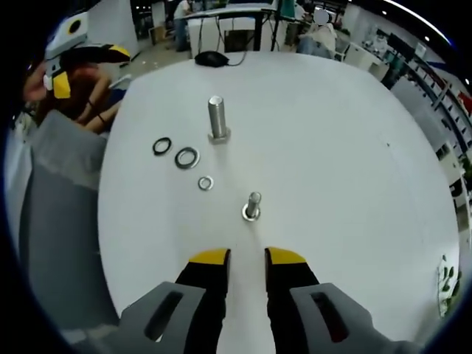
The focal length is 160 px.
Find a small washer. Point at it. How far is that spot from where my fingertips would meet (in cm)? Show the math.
Where the fingertips would meet: at (246, 251), depth ≈ 12.5 cm
Small washer: at (187, 150), depth ≈ 21.2 cm
Forward = object depth − fingertip depth = 21.2 − 12.5 = 8.7 cm
Right of the fingertips ≈ -8.1 cm
Down from the fingertips ≈ -10.4 cm
Straight-line distance = √(forward² + right² + down²) = √(8.7² + (-8.1)² + (-10.4)²) = 15.8 cm
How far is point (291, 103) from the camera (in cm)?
26.9
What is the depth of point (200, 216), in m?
0.173
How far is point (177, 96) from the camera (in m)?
0.278
